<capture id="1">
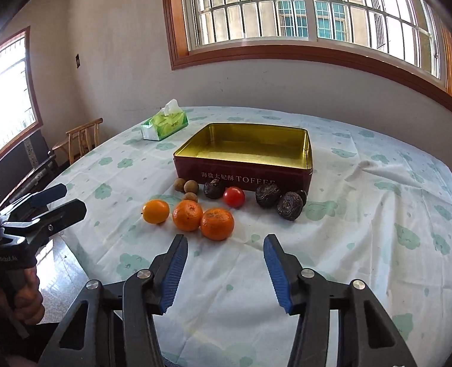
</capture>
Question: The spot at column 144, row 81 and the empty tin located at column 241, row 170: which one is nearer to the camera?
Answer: empty tin located at column 241, row 170

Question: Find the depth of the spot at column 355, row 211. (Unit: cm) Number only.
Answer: 22.9

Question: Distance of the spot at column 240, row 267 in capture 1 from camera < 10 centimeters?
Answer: No

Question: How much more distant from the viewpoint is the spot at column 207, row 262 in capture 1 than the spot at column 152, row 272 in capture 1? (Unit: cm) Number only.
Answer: 12.4

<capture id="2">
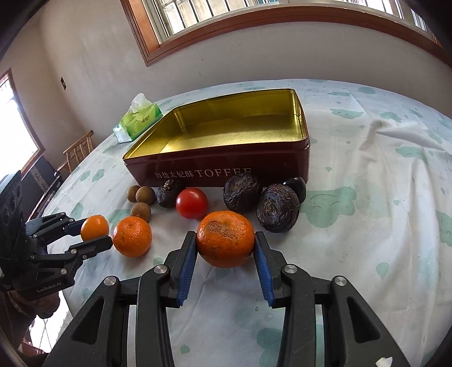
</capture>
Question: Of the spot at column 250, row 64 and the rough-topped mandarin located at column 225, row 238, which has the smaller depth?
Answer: rough-topped mandarin located at column 225, row 238

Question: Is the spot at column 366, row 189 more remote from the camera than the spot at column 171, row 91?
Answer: No

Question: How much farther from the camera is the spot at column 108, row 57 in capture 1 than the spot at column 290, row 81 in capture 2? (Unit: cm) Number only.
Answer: 67.2

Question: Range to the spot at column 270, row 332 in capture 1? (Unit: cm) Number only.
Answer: 12.7

